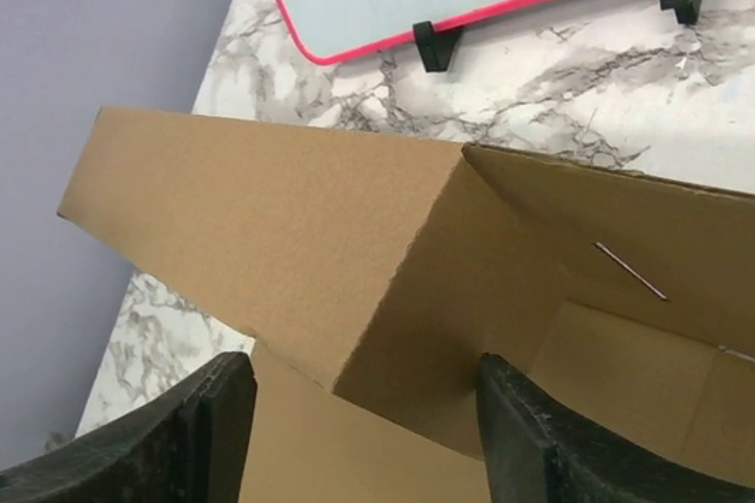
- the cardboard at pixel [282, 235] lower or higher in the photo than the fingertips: higher
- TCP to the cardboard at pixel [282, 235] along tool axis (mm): 30
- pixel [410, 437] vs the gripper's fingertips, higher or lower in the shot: lower
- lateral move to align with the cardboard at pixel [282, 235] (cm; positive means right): -2.1
